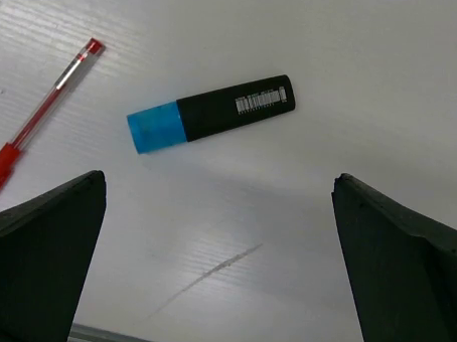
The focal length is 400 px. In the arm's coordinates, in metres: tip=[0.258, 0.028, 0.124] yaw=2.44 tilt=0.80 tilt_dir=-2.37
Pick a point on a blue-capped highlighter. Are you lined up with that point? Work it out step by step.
Blue-capped highlighter: at (212, 113)
Spot straight below the gripper: (209, 147)
Offset right in the picture ≈ 0.002 m
Offset up in the picture ≈ 0.023 m
Picture right, in the arm's axes = (cos(yaw), sin(yaw)) = (cos(2.44), sin(2.44)) = (-0.764, 0.645)
Picture up, in the arm's axes = (-sin(yaw), cos(yaw)) = (-0.645, -0.764)
Move = offset right * picture right + offset up * picture up = 0.002 * (-0.764, 0.645) + 0.023 * (-0.645, -0.764) = (-0.016, -0.016) m
New position = tip + move = (0.258, 0.028) + (-0.016, -0.016) = (0.242, 0.012) m
Distance to move = sqrt((-0.016)^2 + (-0.016)^2) = 0.023 m
Lined up (within 0.02 m)? 0.023 >= 0.02, so no
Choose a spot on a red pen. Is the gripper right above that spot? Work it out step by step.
Red pen: at (21, 135)
Spot straight below the gripper: (209, 147)
Offset right in the picture ≈ -0.118 m
Offset up in the picture ≈ 0.009 m
Picture right, in the arm's axes = (cos(yaw), sin(yaw)) = (cos(2.44), sin(2.44)) = (-0.764, 0.645)
Picture up, in the arm's axes = (-sin(yaw), cos(yaw)) = (-0.645, -0.764)
Move = offset right * picture right + offset up * picture up = -0.118 * (-0.764, 0.645) + 0.009 * (-0.645, -0.764) = (0.084, -0.083) m
New position = tip + move = (0.258, 0.028) + (0.084, -0.083) = (0.342, -0.055) m
Distance to move = sqrt(0.084^2 + (-0.083)^2) = 0.118 m
Lined up (within 0.02 m)? 0.118 >= 0.02, so no
